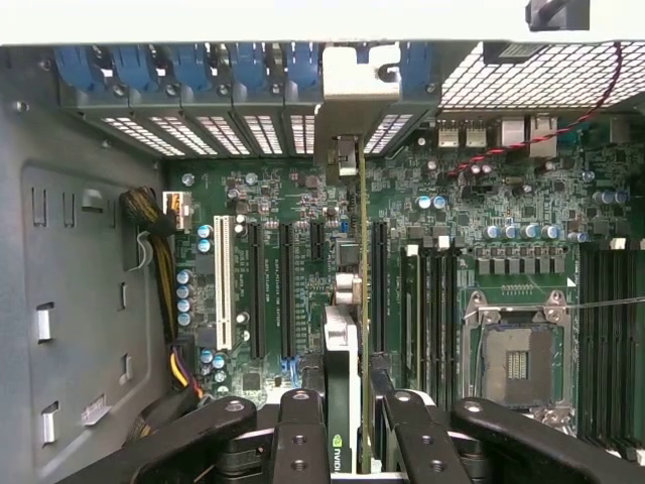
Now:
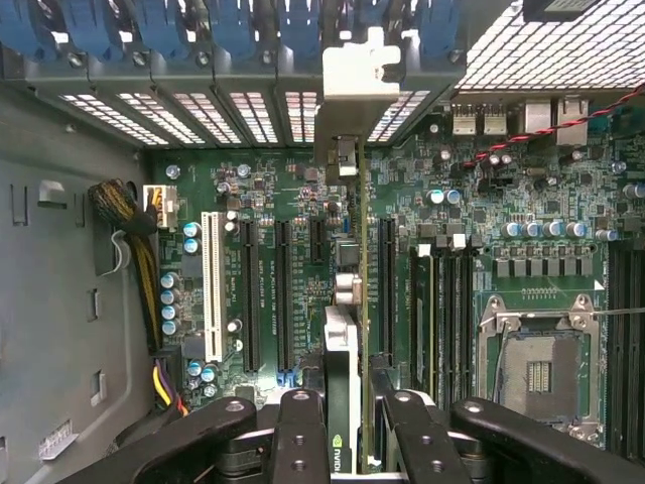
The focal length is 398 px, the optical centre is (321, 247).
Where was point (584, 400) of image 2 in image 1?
[557, 387]
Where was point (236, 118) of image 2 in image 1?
[247, 134]
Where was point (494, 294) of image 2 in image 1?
[476, 290]
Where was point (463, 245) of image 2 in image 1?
[447, 246]
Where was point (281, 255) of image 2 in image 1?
[285, 254]
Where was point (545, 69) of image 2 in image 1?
[515, 92]
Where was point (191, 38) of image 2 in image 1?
[214, 73]
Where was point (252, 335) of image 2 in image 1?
[258, 326]
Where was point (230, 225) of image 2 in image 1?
[239, 227]
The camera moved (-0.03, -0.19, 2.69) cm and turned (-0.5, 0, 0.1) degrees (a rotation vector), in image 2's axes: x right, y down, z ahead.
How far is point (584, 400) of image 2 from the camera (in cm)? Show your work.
Same point in image 1: (557, 387)
Lens distortion: small
With the camera's turn undone = (557, 387) rotated by (0.5, 0, -0.1) degrees = (557, 383)
Shift in x = 557 - 584 = -27 px
Pixels from centre = 557 - 321 = 236 px
Depth = (focal length × move right - pixels from centre × move ahead) / shift = (398 × (-0.03) - 236 × 2.69) / (-27) = (-11.94 - 634.84) / (-27) = -646.78 / (-27) = 24.0 cm
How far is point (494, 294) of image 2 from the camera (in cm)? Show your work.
Same point in image 1: (476, 290)
Lens distortion: small
With the camera's turn undone = (476, 290) rotated by (0.5, 0, -0.1) degrees = (476, 286)
Shift in x = 476 - 494 = -18 px
Pixels from centre = 476 - 321 = 155 px
Depth = (focal length × move right - pixels from centre × move ahead) / shift = (398 × (-0.03) - 155 × 2.69) / (-18) = (-11.94 - 416.95) / (-18) = -428.89 / (-18) = 23.8 cm
